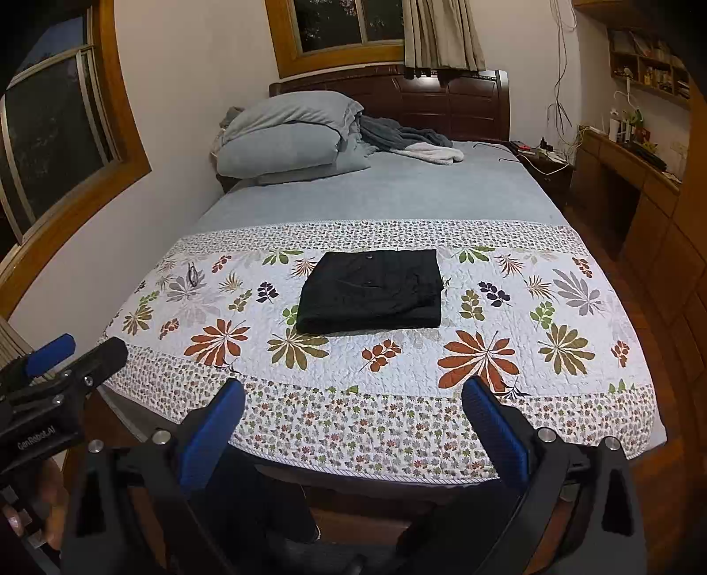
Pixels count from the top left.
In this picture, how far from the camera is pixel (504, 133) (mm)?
1476 millimetres

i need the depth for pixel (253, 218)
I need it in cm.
108.9 centimetres

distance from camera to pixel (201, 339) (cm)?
62.4 centimetres

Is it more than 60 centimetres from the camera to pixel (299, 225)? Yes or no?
yes

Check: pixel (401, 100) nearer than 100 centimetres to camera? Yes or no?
no

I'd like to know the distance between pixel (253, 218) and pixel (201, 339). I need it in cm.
65.6 centimetres

